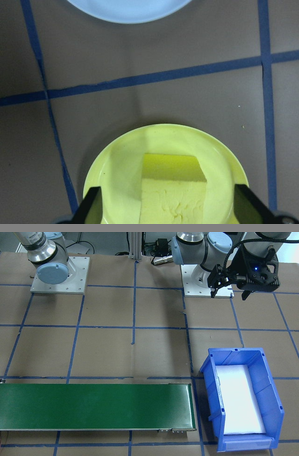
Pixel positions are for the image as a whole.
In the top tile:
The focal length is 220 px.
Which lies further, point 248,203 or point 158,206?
point 158,206

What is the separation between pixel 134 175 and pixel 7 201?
178mm

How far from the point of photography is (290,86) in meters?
0.24

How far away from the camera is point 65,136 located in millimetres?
264

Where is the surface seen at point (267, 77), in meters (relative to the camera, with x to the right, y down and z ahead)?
(0.131, -0.038, 0.242)

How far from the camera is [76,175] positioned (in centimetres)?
27.4

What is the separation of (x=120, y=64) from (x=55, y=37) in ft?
0.26

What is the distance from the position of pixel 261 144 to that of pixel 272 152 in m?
0.02

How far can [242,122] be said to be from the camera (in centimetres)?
25.2

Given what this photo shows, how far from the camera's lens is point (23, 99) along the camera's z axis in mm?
254

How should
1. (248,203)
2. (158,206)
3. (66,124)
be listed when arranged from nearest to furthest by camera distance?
(248,203) → (158,206) → (66,124)

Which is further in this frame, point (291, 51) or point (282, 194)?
point (282, 194)

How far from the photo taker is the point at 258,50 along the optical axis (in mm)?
236

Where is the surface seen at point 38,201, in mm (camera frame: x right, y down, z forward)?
(-149, 119, 284)

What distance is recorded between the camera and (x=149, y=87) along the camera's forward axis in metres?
0.25

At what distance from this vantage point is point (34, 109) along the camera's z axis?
0.26 m

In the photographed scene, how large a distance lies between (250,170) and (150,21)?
21.2cm

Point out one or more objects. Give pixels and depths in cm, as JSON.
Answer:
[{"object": "yellow plate", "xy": [112, 163], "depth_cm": 25.5}]
